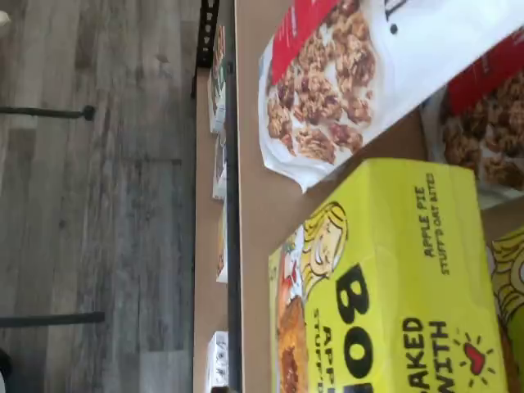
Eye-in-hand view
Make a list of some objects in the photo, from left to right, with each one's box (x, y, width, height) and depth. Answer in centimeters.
1. white box: [206, 331, 22, 62]; 74.5 cm
2. granola bag: [258, 0, 266, 191]; 26.6 cm
3. yellow snack box: [269, 159, 238, 234]; 17.5 cm
4. granola bag: [422, 29, 102, 179]; 32.8 cm

